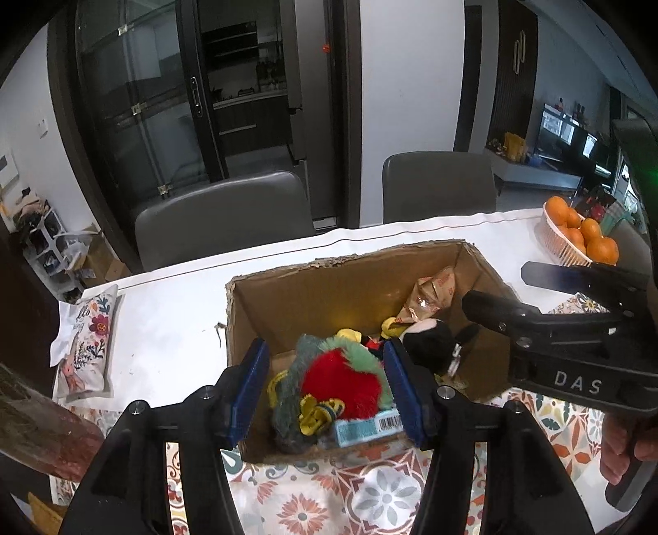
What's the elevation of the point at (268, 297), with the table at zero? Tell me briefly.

Measured up from the table, the point at (268, 297) is at 0.124 meters.

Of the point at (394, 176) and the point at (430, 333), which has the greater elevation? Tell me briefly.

The one that's higher is the point at (430, 333).

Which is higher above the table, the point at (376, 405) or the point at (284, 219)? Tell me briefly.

The one that's higher is the point at (376, 405).

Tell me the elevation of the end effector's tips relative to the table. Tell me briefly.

The tool tip's height over the table is 0.181 meters.

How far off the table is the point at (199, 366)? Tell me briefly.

Measured up from the table, the point at (199, 366) is at 0.000 meters.

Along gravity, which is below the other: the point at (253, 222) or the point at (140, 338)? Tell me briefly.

The one that's lower is the point at (140, 338).

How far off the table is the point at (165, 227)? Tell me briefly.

Measured up from the table, the point at (165, 227) is at 0.067 meters.

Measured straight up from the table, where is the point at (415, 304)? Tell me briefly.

Relative to the table, the height of the point at (415, 304) is 0.096 meters.

